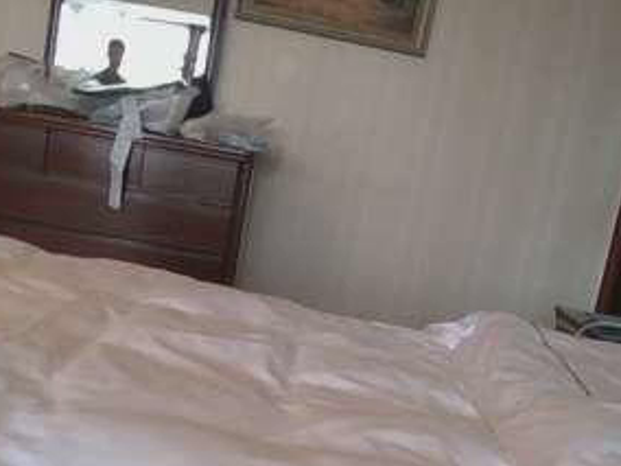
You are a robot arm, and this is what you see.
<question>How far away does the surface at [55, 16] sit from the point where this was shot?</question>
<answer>The depth is 362.5 centimeters.</answer>
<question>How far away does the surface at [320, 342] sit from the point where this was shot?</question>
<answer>The depth is 146.6 centimeters.</answer>
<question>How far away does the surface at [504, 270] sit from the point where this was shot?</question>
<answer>The depth is 378.8 centimeters.</answer>
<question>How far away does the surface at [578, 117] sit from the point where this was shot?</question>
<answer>The depth is 372.9 centimeters.</answer>
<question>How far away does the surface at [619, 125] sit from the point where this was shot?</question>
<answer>The depth is 373.3 centimeters.</answer>
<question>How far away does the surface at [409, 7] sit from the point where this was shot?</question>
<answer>The depth is 367.7 centimeters.</answer>
